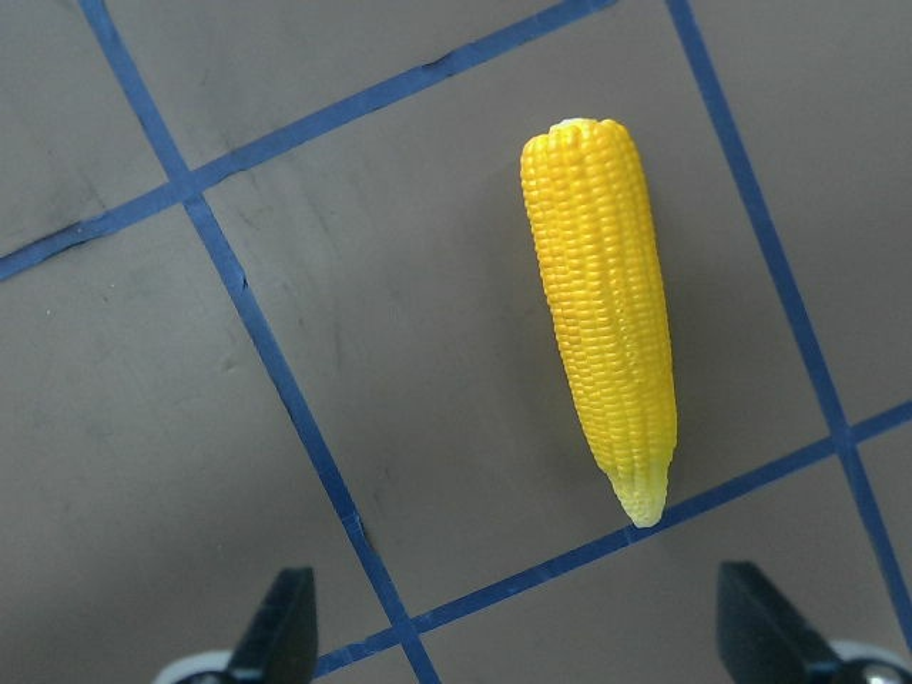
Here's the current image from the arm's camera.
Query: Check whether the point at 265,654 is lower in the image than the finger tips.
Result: Yes.
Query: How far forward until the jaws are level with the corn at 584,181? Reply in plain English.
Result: In the gripper's forward direction, the gap from the tips to the corn at 584,181 measures 11.5 cm.
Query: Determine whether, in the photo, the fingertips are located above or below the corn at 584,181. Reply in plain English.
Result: The fingertips appear below the corn at 584,181 in the photo.
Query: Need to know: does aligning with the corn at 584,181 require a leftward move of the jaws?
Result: no
